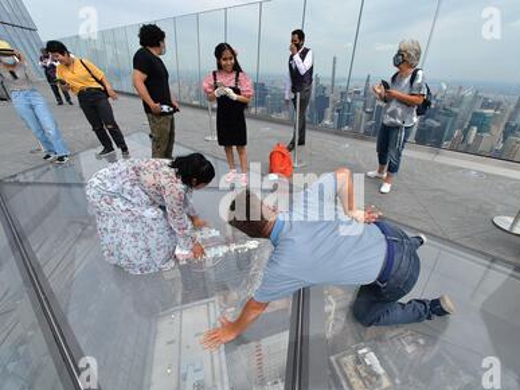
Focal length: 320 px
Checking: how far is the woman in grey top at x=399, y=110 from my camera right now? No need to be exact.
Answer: 3.2 metres
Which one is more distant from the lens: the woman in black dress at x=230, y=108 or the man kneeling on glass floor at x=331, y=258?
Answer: the woman in black dress
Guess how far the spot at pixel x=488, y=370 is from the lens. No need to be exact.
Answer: 2.0 metres
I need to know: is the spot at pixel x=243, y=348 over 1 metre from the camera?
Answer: yep
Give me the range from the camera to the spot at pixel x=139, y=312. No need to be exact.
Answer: 2.3 metres
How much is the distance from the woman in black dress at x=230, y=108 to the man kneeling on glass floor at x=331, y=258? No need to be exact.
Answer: 2.5 metres
